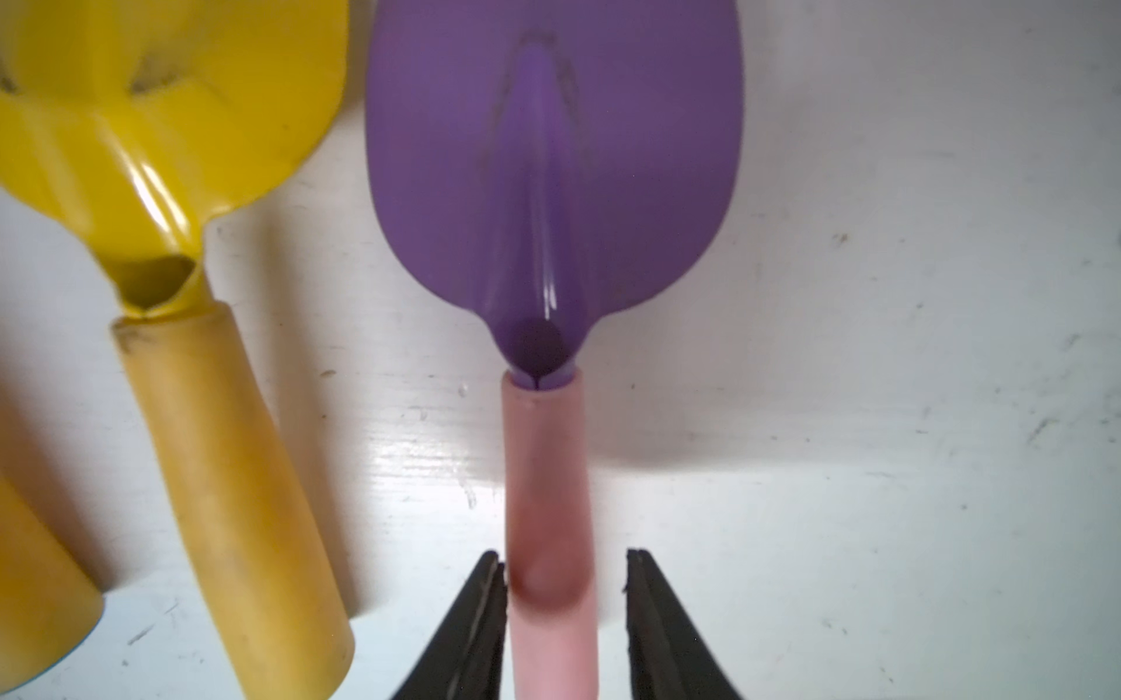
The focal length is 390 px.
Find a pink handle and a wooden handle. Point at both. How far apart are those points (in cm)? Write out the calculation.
Pink handle: pixel (550, 560), depth: about 8.4 cm
Wooden handle: pixel (239, 504), depth: about 8.2 cm
Gap across the image: about 6.6 cm
Depth gap = 8.4 - 8.2 = 0.2 cm
Straight-line distance = sqrt(gap across the image^2 + depth gap^2) = sqrt(6.6^2 + 0.2^2) = 6.6 cm
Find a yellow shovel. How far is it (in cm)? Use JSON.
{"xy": [169, 105], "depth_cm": 6.1}
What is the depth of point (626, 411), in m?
0.111
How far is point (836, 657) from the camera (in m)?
0.143
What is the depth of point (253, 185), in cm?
7.0
